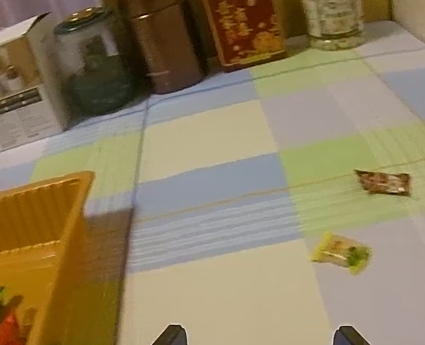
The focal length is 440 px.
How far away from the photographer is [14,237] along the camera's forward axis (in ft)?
1.602

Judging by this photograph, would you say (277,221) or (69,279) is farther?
(277,221)

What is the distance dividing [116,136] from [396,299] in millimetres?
475

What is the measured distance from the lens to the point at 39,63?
66.3cm

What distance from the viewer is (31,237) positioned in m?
0.487

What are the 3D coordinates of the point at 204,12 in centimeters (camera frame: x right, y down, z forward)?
(-1.7, -27.2, 73.2)

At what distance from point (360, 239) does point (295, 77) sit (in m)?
0.352

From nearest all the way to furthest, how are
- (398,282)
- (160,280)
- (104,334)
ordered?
(398,282) < (104,334) < (160,280)

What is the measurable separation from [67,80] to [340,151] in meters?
0.475

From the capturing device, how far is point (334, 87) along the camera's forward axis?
60.7cm

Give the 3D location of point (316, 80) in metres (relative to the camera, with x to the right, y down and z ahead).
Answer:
(0.147, -0.136, 0.636)

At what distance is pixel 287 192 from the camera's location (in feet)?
1.460

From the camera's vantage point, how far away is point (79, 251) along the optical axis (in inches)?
16.56

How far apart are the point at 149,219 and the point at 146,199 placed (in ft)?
0.129

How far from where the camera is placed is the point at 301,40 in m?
0.774

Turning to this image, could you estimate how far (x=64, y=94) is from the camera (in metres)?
0.731

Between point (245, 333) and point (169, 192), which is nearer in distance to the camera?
point (245, 333)

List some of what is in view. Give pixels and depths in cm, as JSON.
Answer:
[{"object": "yellow packet", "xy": [341, 252], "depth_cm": 35.9}, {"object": "dark red packet", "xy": [383, 182], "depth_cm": 40.2}]
